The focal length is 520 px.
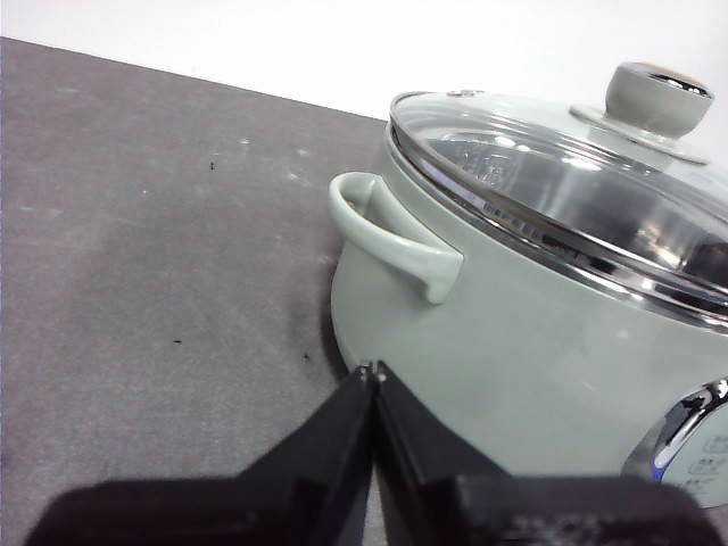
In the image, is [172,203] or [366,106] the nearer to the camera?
[172,203]

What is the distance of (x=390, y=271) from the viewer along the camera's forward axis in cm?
24.1

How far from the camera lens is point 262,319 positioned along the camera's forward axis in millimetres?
327

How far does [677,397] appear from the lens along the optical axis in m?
0.201

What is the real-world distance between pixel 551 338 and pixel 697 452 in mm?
86

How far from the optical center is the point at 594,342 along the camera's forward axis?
19.4 cm

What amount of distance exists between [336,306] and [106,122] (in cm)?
35.3

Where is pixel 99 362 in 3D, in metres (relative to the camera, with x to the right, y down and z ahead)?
(-0.140, 0.046, 0.266)

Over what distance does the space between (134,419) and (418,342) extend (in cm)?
13.8

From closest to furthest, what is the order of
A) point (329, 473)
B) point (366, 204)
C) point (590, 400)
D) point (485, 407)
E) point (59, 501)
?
point (59, 501)
point (329, 473)
point (590, 400)
point (485, 407)
point (366, 204)

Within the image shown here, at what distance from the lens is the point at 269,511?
0.174 ft

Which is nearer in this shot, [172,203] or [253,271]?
[253,271]

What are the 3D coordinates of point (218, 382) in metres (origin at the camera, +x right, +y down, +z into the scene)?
(-0.082, 0.058, 0.276)

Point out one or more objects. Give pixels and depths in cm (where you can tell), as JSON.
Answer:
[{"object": "lid", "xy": [569, 171]}, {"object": "steamer", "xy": [535, 341], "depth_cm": 20.1}]

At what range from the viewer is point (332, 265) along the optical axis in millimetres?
401

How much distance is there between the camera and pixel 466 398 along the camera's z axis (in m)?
0.226

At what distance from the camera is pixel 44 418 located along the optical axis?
0.233 metres

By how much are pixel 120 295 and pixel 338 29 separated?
535 millimetres
